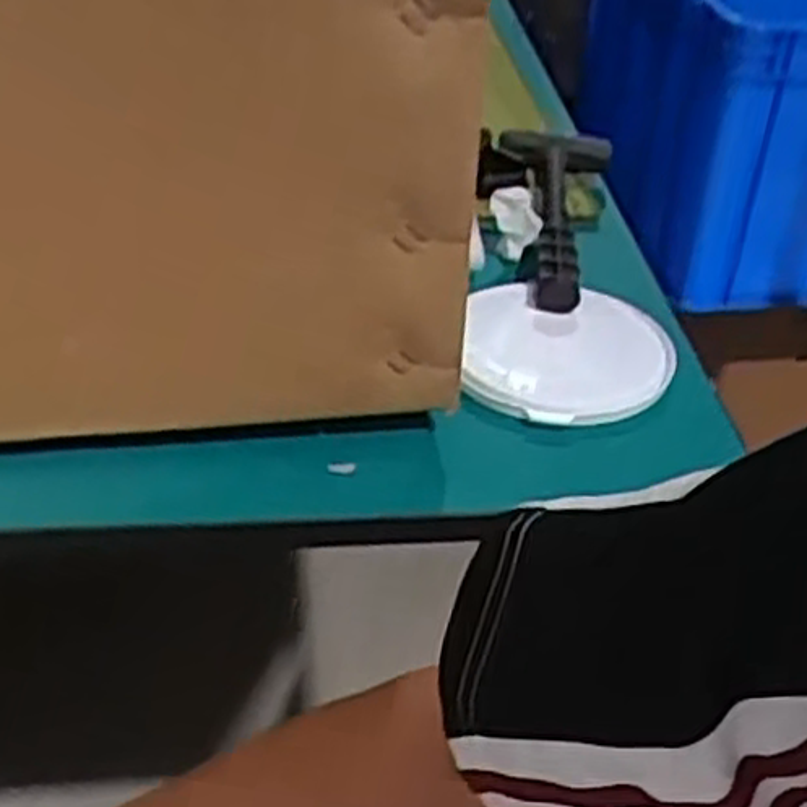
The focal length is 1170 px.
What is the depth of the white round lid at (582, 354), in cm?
67.8
